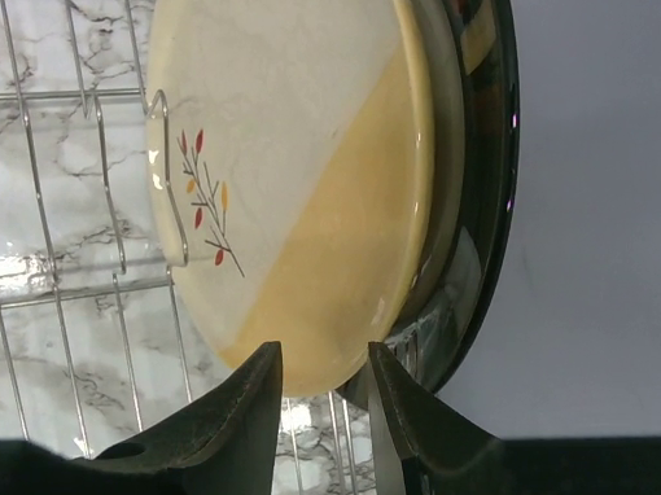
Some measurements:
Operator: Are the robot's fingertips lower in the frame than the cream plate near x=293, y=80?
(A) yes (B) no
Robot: A
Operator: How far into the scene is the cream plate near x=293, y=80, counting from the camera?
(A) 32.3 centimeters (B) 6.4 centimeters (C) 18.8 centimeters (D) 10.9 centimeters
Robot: C
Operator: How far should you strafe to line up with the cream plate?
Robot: left by 1.2 centimeters
